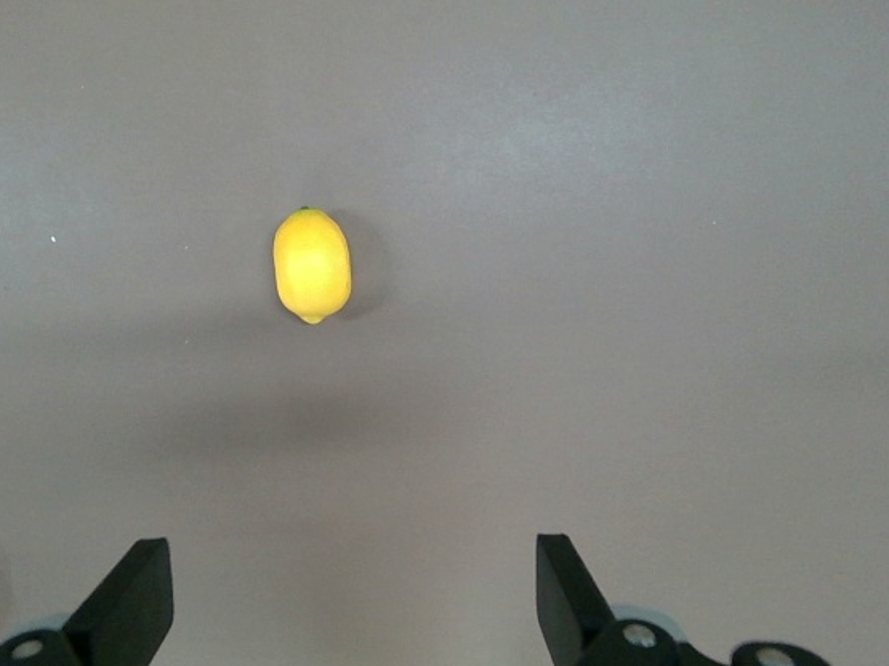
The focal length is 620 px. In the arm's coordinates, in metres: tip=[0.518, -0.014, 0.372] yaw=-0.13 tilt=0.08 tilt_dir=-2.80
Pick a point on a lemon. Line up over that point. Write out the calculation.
Lemon: at (311, 247)
Where the gripper would land: (408, 324)
Offset right in the image ≈ -0.070 m
Offset up in the image ≈ 0.068 m
Image right, in the arm's axes = (cos(yaw), sin(yaw)) = (cos(-0.13), sin(-0.13)) = (0.992, -0.130)
Image up, in the arm's axes = (-sin(yaw), cos(yaw)) = (0.130, 0.992)
Move = offset right × image right + offset up × image up = -0.070 × (0.992, -0.130) + 0.068 × (0.130, 0.992) = (-0.061, 0.077) m
Goal = tip + move = (0.518, -0.014) + (-0.061, 0.077) = (0.457, 0.063) m
Length of the move = √((-0.061)² + 0.077²) = 0.098 m
Lined up before moving (within 0.02 m)? 0.098 ≥ 0.02, so no
